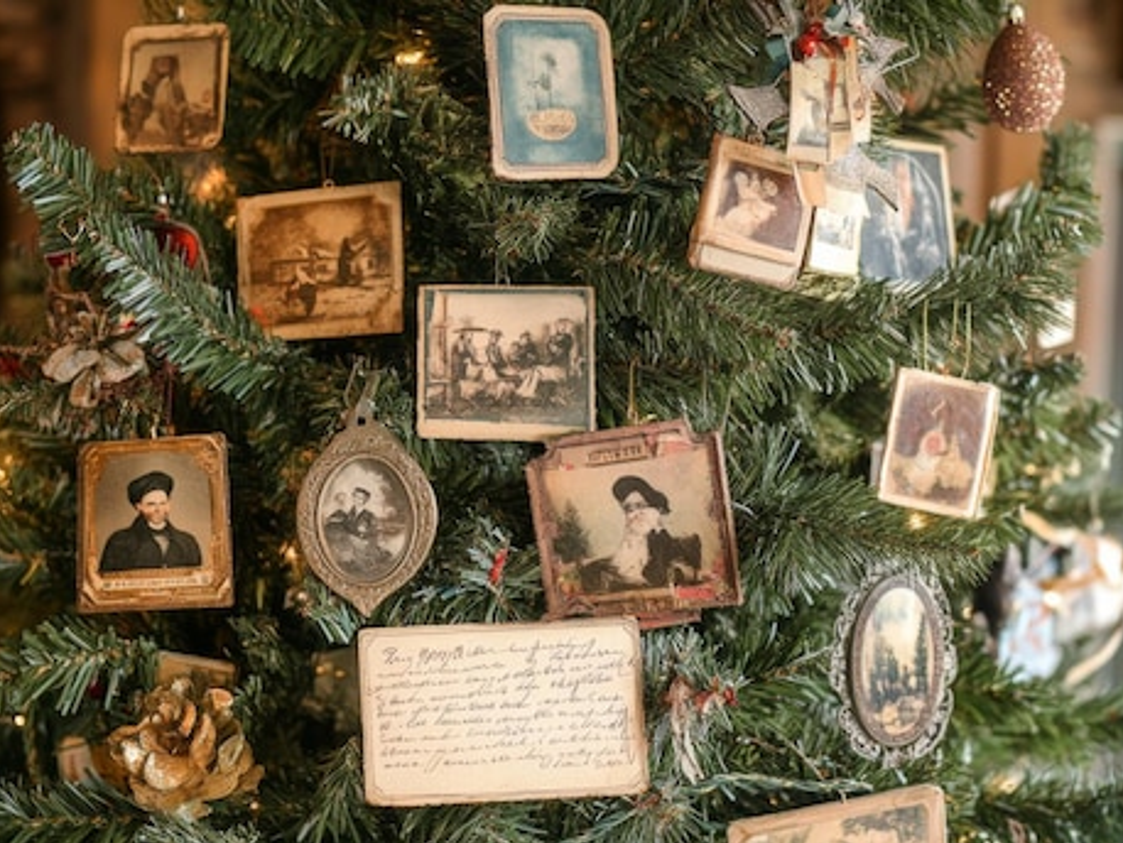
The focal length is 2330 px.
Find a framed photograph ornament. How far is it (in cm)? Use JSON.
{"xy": [366, 510], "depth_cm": 108.8}
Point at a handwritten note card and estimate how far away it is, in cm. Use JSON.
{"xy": [501, 711], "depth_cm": 108.5}
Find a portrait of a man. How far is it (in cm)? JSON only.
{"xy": [155, 525], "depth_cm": 113.1}
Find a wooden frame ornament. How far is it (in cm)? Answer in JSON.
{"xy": [636, 523], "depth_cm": 110.0}
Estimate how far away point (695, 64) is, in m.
1.100
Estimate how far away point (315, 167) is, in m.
1.197
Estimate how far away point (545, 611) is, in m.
1.110
